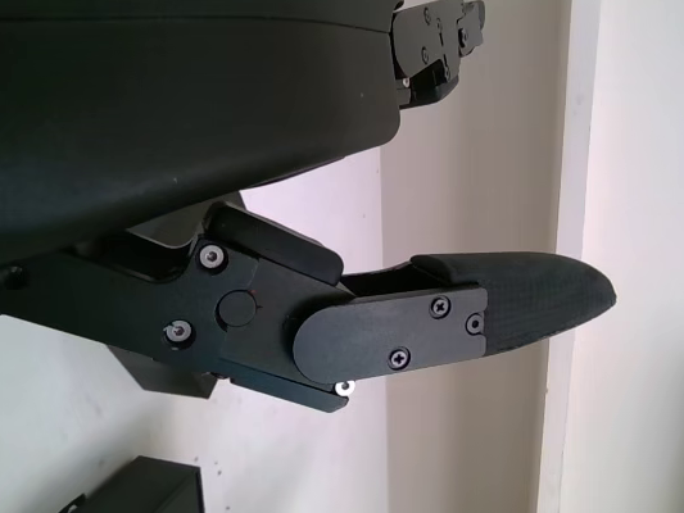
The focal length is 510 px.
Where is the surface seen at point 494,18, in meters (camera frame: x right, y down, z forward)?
(0.149, -0.233, 0.480)

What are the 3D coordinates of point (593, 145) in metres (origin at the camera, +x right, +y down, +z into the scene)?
(0.245, -0.108, 0.478)

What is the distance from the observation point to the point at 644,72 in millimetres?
455

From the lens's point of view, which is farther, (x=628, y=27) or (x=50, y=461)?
(x=628, y=27)

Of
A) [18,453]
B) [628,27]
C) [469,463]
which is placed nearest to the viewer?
[18,453]

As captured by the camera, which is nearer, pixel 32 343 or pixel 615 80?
pixel 32 343

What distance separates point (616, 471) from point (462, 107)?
0.45 m

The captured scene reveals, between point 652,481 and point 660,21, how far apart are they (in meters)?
0.50

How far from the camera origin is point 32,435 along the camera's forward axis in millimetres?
188

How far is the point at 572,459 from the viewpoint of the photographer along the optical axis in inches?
22.86

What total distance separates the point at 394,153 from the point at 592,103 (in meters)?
0.20

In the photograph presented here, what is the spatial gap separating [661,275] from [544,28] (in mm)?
275

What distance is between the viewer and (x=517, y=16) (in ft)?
1.54

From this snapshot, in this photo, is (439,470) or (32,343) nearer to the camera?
(32,343)

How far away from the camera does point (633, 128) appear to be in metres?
0.47

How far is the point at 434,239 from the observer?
1.854 ft

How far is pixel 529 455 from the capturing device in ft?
1.95

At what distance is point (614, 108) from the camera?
0.47 m

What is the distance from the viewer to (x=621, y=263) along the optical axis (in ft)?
1.67

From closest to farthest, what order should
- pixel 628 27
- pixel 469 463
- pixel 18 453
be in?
pixel 18 453
pixel 628 27
pixel 469 463

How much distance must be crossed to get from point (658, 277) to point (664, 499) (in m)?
0.28

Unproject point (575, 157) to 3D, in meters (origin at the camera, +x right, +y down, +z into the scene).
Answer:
(0.217, -0.092, 0.458)

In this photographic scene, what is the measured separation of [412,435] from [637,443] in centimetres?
26.0
